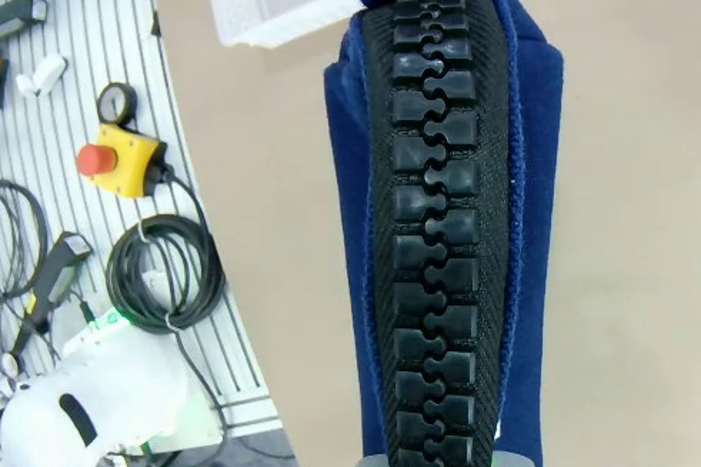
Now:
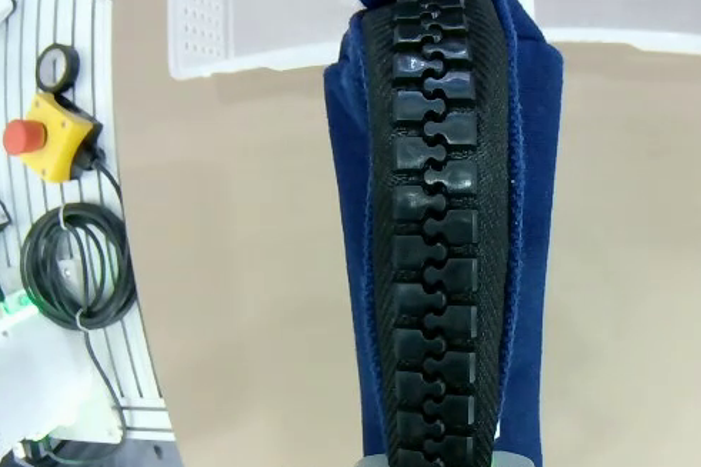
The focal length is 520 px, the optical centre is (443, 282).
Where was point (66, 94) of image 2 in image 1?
[129, 125]
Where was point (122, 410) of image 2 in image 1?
[220, 409]
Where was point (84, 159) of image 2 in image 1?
[155, 173]
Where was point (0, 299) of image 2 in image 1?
[90, 318]
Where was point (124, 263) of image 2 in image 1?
[207, 257]
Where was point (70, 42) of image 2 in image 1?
[125, 80]
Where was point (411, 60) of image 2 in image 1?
moved
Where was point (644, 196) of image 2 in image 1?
[655, 71]
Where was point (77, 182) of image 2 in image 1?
[151, 198]
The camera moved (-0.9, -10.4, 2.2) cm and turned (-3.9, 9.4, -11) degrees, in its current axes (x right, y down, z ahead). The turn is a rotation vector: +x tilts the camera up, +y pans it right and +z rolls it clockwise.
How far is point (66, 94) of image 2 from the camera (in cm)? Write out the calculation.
In image 1: (129, 125)
Lens distortion: too large to triangulate
Depth by eye ≈ 45.3 cm
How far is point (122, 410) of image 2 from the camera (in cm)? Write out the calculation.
In image 1: (220, 409)
Lens distortion: too large to triangulate
Depth by eye ≈ 54.9 cm
